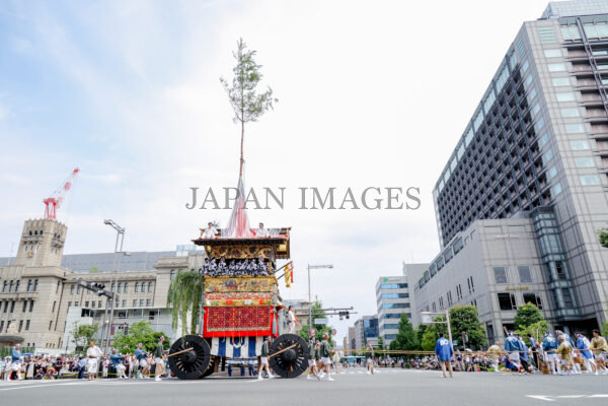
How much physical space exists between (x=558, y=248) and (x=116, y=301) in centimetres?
7885

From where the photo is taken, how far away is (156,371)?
16.7 meters

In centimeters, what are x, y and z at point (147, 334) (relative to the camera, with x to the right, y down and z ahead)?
(-2241, 1878, 5359)

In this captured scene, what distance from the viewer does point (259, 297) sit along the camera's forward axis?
61.1 feet

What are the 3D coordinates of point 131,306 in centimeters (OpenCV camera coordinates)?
(-3611, 2149, 7825)

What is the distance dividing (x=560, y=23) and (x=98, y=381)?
73677mm

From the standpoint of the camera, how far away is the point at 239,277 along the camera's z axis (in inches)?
747

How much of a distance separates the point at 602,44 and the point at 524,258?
3497 centimetres

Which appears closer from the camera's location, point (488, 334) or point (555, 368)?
point (555, 368)

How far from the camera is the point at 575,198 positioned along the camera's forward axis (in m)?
48.5

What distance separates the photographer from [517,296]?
51.4 m

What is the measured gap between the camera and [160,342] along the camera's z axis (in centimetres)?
1741

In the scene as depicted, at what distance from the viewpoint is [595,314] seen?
45.3 metres

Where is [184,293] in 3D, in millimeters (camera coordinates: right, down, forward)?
(-7314, 5571, 23000)

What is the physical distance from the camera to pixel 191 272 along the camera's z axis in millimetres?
23438

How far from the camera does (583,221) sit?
47469 mm

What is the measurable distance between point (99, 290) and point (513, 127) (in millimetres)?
63278

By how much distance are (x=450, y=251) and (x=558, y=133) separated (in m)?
27.2

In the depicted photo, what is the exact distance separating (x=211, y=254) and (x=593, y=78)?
6323cm

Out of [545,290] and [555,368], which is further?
[545,290]

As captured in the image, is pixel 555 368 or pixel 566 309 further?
pixel 566 309
